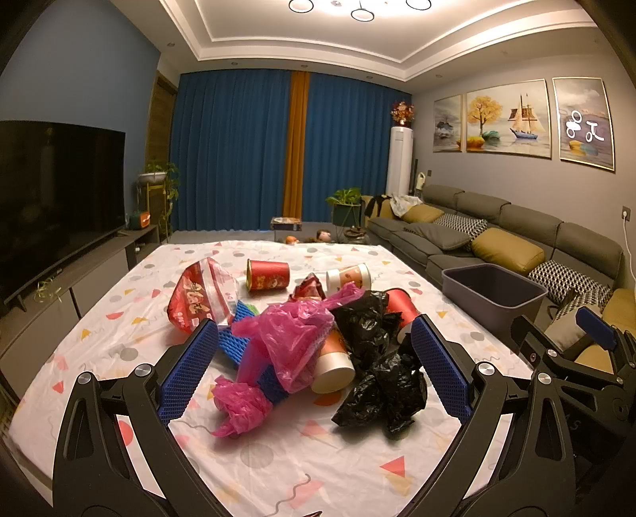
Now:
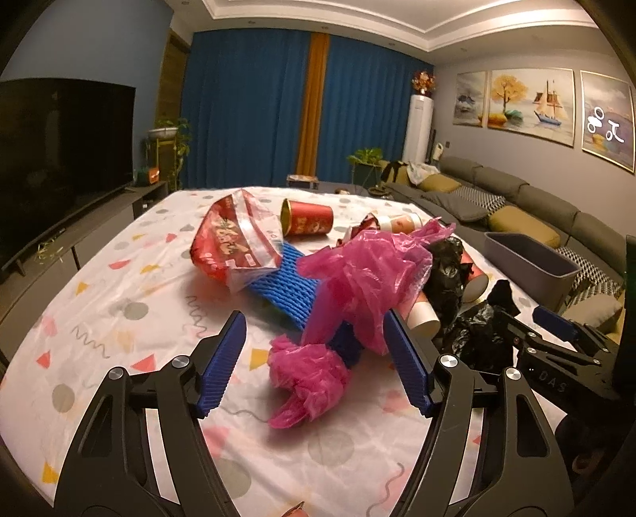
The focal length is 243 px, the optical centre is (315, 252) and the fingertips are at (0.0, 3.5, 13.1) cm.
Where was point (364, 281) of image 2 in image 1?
[267, 342]
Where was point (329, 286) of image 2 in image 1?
[252, 344]
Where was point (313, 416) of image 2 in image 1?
[238, 430]
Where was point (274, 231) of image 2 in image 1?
[231, 293]
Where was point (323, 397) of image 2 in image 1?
[244, 418]
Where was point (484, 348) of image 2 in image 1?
[391, 391]
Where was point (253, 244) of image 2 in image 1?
[213, 305]
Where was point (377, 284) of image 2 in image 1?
[275, 345]
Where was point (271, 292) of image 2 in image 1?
[224, 344]
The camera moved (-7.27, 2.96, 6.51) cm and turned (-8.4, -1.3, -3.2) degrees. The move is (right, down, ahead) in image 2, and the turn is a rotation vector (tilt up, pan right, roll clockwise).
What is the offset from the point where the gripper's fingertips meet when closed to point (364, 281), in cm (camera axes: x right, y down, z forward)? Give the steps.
Match in image 1: (267, 342)
Lens distortion: small
Without the rotation = (267, 342) rotated by (8.4, 1.3, 3.2) degrees = (271, 301)
Parallax in x = 271 - 364 = -93 px
Pixels from centre = 271 - 315 = -44 px
Depth = (focal length * move right - pixels from centre * move ahead) / parallax = (243 * (-7.27) - (-44) * 6.51) / (-93) = (-1766.61 - (-286.44)) / (-93) = -1480.17 / (-93) = 15.9 cm
Right of the camera = (x - centre x) * depth / focal length = (364 - 315) * 15.9 / 243 = 3.2 cm
Down from the camera = (y - centre y) * depth / focal length = (281 - 252) * 15.9 / 243 = 1.9 cm
From the fingertips = (right, down, depth) - fingertips = (3.2, 1.9, 15.9) - (0.0, 3.5, 13.1) = (3.2, -1.6, 2.8) cm
Between the fingers? no
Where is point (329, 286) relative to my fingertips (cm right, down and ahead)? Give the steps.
Match in image 1: (252, 344)
Lens distortion: too large to triangulate
Depth by eye ~ 16.3 cm
Right of the camera = (x - centre x) * depth / focal length = (329 - 315) * 16.3 / 243 = 0.9 cm
Down from the camera = (y - centre y) * depth / focal length = (286 - 252) * 16.3 / 243 = 2.3 cm
From the fingertips = (right, down, depth) - fingertips = (0.9, 2.3, 16.3) - (0.0, 3.5, 13.1) = (0.9, -1.2, 3.2) cm
Between the fingers? no
